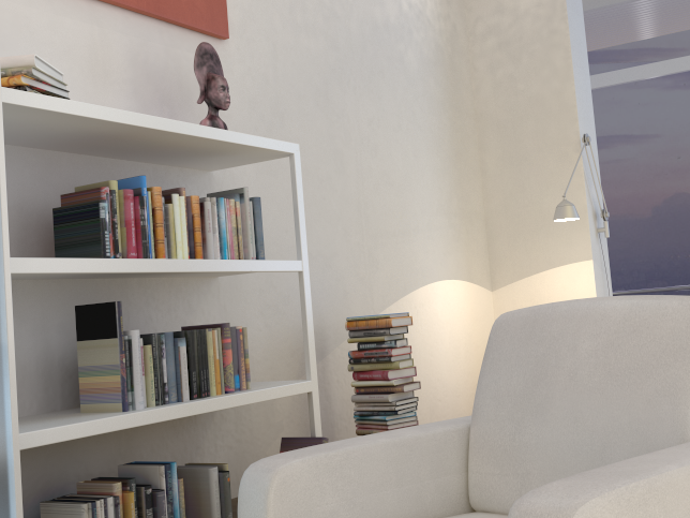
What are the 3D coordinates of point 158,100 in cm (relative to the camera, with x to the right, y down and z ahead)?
(-74, -63, 377)

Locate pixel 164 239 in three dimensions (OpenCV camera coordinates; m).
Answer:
(-0.59, -0.06, 3.14)

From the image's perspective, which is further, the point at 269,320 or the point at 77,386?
the point at 269,320

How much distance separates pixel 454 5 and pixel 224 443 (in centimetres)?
365

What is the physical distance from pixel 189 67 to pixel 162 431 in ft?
4.88

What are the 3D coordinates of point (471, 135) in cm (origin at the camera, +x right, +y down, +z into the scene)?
(85, -83, 634)

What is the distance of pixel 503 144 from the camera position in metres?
6.31

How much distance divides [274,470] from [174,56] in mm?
2321

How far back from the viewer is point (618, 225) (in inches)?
502

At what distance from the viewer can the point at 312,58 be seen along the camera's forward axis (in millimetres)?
4759

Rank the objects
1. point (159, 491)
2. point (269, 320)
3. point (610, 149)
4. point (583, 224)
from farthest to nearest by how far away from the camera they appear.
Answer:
point (610, 149), point (583, 224), point (269, 320), point (159, 491)

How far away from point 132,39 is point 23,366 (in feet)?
4.41

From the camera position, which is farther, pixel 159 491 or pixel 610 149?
pixel 610 149

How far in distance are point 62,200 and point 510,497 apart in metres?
1.71

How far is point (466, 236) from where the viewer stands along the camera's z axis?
6.10 metres

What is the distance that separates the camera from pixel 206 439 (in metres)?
3.82

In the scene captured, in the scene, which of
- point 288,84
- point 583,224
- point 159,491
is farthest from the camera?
point 583,224

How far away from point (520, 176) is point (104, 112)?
3.85 m

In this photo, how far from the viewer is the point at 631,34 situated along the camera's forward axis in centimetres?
966

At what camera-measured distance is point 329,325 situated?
465cm

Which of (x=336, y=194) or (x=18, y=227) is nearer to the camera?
(x=18, y=227)

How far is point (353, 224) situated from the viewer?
493cm

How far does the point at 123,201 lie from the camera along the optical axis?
303 centimetres
